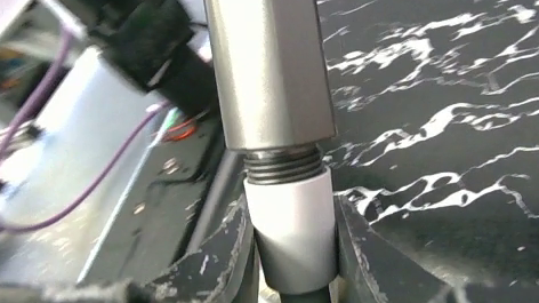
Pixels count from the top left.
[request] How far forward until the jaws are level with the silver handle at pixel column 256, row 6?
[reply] 0.006 meters
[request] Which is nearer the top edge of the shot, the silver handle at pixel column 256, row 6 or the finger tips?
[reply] the silver handle at pixel column 256, row 6
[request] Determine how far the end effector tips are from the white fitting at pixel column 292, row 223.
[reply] 0.041 meters
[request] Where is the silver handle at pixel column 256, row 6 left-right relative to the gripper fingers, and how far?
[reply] left by 0.009 meters
